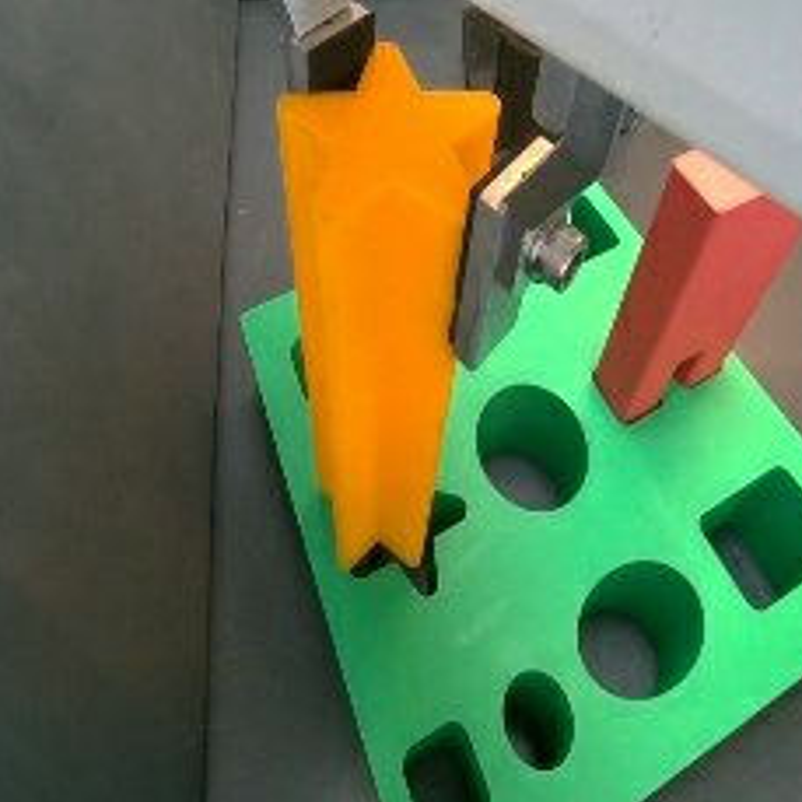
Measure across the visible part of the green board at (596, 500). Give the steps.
Physical size ≈ 23.1 cm
Edge pixels: (320, 584), (799, 440)
Size in the image = √((799 - 320)² + (584 - 440)²) = 500 px
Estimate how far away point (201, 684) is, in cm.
25.9
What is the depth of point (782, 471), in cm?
25.4
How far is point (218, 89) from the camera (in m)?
0.46
